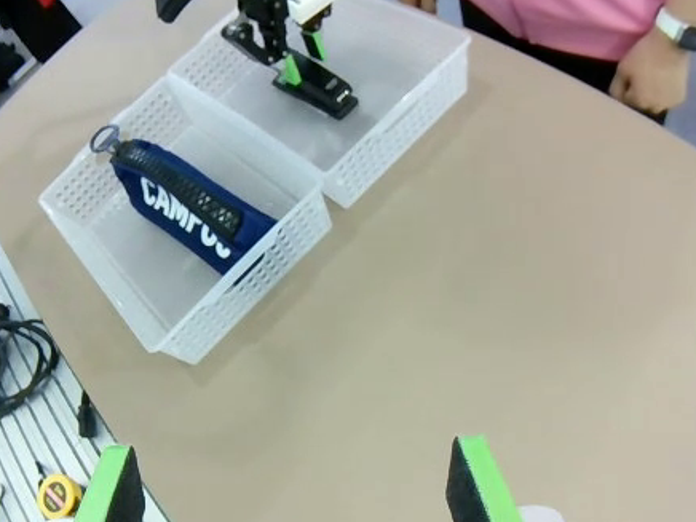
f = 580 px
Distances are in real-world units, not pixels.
The distance from point (x=315, y=276) to point (x=130, y=83) is 46 cm.
The scene depth at point (x=294, y=142) is 63 cm.
Point (x=620, y=337) sits 44 cm from the camera.
The segment joining point (x=677, y=351) and point (x=294, y=142) has a length of 44 cm.
Depth comparison of point (x=130, y=83) and point (x=644, y=465): the farther is point (x=130, y=83).
